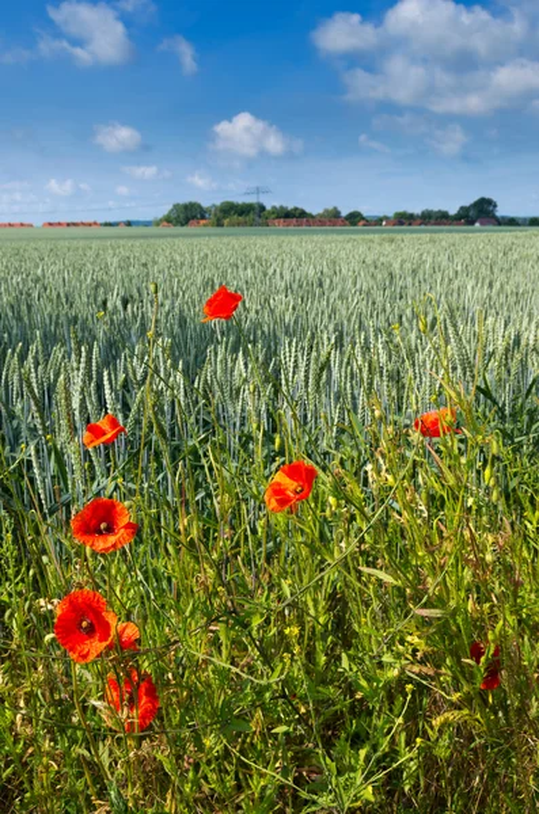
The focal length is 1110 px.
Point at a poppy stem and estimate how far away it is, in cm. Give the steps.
Position in the image: (148, 385)
Opposite edges: (135, 505), (156, 285)
Span in the image = √((156 − 135)² + (505 − 285)²) = 221 px
Physical span ≈ 23.6 cm
Distance = focal length × physical span ÷ span in the image = 1110 × 23.6 ÷ 221 = 118.5 cm
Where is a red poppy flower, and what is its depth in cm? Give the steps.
Position in the image: (84, 624)
Opposite edges: (83, 590), (84, 662)
Span in the image = √((84 − 83)² + (662 − 590)²) = 72 px
Physical span ≈ 7.6 cm
Distance = focal length × physical span ÷ span in the image = 1110 × 7.6 ÷ 72 = 117.2 cm
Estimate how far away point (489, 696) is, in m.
1.189
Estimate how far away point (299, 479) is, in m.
1.182
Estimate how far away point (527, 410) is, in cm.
124.0
